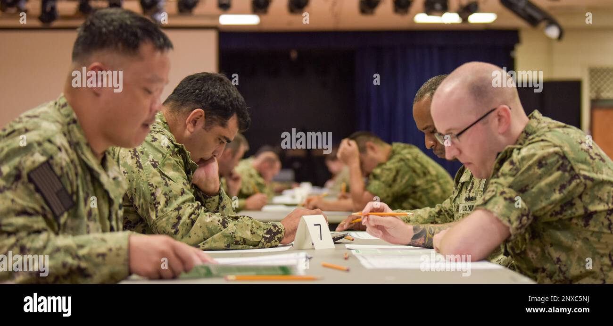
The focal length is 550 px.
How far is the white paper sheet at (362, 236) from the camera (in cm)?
228.9
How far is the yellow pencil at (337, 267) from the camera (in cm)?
136.9
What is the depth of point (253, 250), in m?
1.786
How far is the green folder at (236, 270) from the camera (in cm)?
122.6
